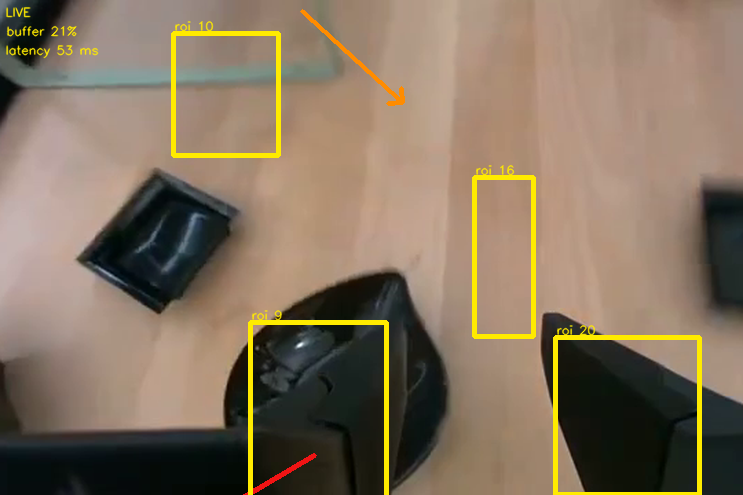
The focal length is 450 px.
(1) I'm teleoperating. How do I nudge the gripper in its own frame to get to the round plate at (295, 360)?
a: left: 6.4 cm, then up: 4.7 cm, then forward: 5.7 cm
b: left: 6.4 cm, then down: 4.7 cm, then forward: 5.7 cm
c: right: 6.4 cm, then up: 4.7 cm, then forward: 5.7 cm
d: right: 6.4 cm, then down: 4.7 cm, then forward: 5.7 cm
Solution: b
